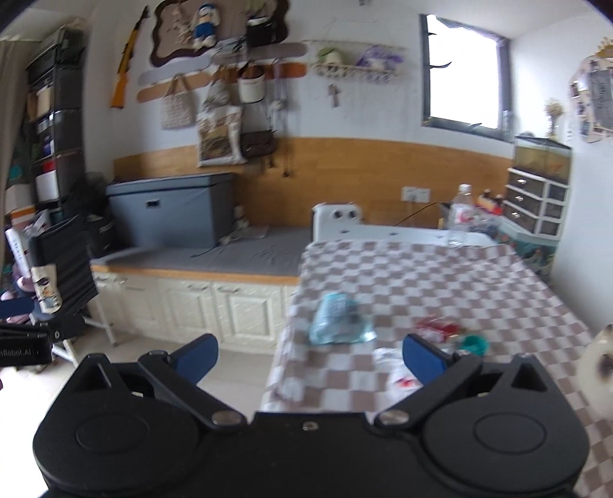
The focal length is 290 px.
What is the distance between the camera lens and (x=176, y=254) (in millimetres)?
1425

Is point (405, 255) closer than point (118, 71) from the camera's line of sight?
Yes

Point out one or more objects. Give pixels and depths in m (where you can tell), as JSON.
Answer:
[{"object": "table", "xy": [441, 276], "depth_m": 0.721}, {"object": "clear water bottle", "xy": [462, 218]}, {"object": "red packet", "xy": [437, 328], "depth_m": 0.472}, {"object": "crumpled light-blue plastic bag", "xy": [339, 320], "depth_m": 0.497}]

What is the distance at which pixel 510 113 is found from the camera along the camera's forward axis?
4.500 feet

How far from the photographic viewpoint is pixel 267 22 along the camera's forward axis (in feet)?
3.835

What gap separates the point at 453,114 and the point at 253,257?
1.515m

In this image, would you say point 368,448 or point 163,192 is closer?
point 368,448

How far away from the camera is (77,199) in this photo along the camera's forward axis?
1221 mm

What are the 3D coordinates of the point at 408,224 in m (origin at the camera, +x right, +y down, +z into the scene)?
(0.590, -0.256, 1.696)

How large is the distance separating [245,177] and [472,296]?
4.803 ft

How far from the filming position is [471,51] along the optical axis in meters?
1.274

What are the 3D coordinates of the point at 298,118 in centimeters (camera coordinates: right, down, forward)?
(-8.9, -86.2, 151.6)

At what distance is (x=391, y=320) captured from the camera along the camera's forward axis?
0.555 metres

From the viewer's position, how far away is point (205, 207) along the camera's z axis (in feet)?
4.561

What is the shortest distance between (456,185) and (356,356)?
5.028ft

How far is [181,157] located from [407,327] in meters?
1.768

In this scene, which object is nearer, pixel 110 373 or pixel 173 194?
pixel 110 373

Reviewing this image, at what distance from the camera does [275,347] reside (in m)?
1.472
